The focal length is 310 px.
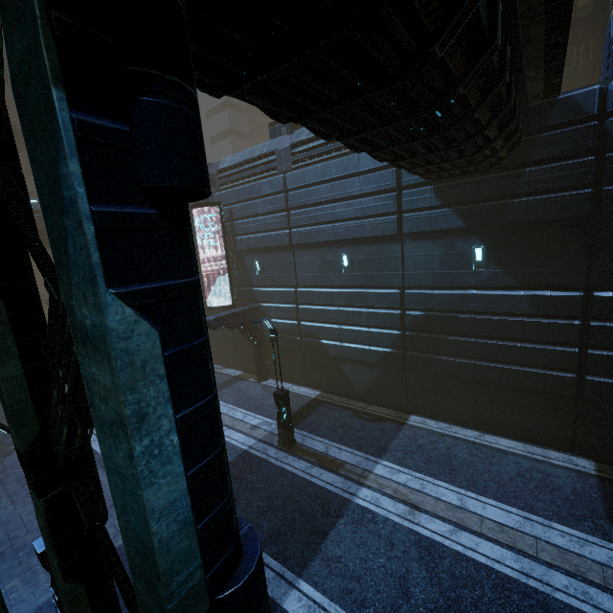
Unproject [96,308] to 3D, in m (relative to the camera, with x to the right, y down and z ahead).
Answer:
(-0.65, 0.01, 0.95)

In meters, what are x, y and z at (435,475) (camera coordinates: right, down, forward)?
(4.47, 5.86, 10.63)

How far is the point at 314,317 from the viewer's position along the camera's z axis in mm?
16531

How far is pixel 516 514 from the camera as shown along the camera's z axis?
8906mm

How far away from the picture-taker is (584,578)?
7184 mm

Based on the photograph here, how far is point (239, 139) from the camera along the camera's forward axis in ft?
129

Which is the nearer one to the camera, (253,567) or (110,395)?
(110,395)

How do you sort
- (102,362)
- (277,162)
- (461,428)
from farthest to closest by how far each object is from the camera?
(277,162), (461,428), (102,362)

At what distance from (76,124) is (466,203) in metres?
12.8

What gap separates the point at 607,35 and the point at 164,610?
1598 cm

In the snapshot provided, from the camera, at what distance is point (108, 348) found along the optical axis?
0.95m

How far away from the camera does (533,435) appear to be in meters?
11.7

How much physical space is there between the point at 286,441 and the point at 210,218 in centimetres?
1452

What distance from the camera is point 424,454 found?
11.7m

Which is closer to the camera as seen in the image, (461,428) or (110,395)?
(110,395)

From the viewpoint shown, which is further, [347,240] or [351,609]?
[347,240]

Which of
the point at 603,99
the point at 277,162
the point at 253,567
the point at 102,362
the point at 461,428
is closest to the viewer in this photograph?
the point at 102,362

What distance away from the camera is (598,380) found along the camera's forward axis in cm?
1005

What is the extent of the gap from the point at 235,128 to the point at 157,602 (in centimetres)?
4302

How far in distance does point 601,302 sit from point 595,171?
3960mm

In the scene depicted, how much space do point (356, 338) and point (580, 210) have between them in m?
9.47

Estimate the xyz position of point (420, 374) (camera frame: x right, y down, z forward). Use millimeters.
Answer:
(5170, 3050, 13844)

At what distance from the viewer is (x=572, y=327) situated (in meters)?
10.2
